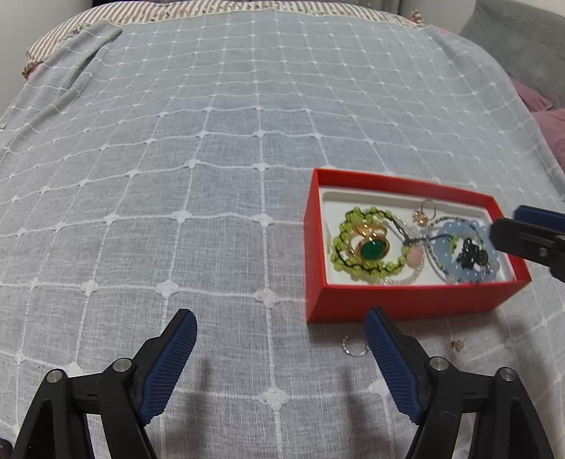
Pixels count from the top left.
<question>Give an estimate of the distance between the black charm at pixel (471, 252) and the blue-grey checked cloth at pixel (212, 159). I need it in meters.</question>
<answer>0.244m or so.</answer>
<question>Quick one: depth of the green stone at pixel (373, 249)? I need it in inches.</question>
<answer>5.7in or so.</answer>
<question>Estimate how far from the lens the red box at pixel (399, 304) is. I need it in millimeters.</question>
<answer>Its depth is about 136mm.</answer>
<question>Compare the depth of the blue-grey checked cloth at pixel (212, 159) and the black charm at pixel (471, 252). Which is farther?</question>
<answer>The farther one is the blue-grey checked cloth.</answer>
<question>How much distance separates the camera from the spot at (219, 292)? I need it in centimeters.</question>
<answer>Close to 16.4cm.</answer>
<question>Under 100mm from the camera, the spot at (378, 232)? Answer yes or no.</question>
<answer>no</answer>
